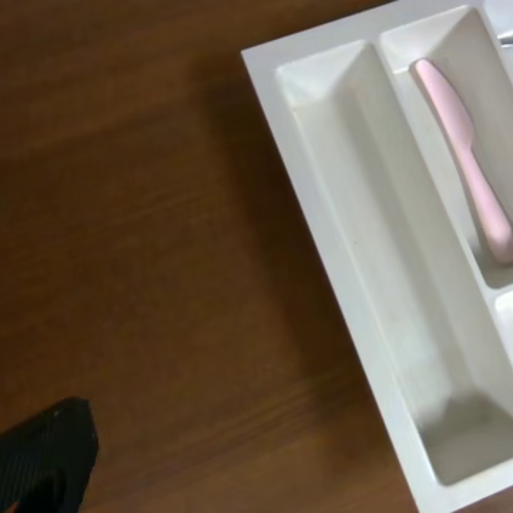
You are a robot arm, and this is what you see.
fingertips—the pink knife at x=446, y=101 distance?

0.334m

